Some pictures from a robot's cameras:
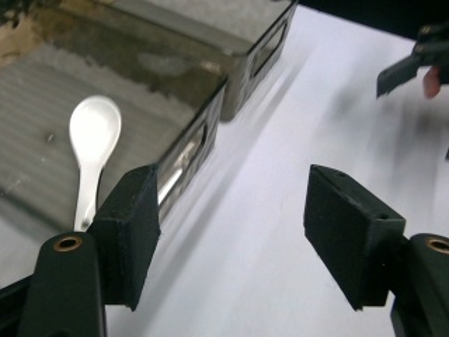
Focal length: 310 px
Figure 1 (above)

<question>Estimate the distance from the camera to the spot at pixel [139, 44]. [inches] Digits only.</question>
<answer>9.4</answer>
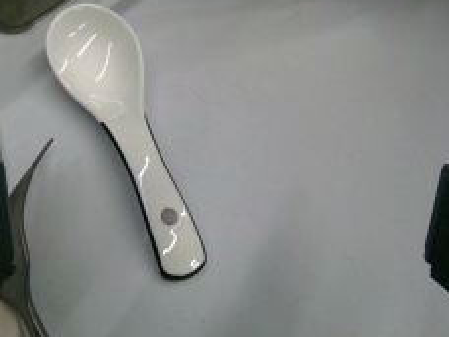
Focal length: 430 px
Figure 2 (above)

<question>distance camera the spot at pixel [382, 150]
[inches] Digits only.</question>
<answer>8.3</answer>
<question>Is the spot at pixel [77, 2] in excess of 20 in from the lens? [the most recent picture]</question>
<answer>no</answer>
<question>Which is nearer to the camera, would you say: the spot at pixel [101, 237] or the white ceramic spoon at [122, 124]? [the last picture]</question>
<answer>spot at pixel [101, 237]</answer>
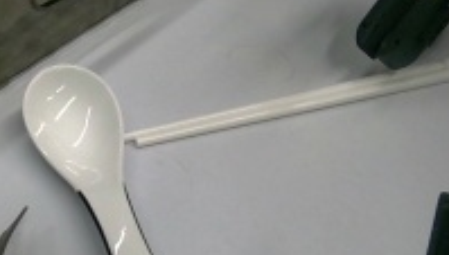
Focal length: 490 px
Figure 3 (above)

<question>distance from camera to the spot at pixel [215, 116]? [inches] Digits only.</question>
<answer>10.0</answer>
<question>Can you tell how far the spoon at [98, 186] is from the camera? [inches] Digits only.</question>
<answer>7.9</answer>
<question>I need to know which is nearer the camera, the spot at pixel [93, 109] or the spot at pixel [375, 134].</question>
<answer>spot at pixel [93, 109]</answer>
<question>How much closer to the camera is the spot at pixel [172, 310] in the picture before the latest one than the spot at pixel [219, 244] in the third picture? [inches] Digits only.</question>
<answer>2.0</answer>
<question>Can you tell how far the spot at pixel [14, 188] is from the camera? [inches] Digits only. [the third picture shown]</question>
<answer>7.5</answer>
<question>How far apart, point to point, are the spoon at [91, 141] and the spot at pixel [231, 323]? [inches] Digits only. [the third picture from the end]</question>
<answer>6.9</answer>
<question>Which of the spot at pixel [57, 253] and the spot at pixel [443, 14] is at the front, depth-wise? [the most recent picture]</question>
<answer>spot at pixel [57, 253]</answer>
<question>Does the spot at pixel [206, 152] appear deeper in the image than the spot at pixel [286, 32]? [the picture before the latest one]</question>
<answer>no</answer>
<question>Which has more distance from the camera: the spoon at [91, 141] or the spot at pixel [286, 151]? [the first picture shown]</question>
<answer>spot at pixel [286, 151]</answer>
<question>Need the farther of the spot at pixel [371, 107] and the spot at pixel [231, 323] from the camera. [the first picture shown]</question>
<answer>spot at pixel [371, 107]</answer>
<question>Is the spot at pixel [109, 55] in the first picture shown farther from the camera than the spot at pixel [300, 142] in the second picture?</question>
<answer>yes</answer>
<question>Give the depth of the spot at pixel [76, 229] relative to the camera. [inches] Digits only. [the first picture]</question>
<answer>8.0</answer>
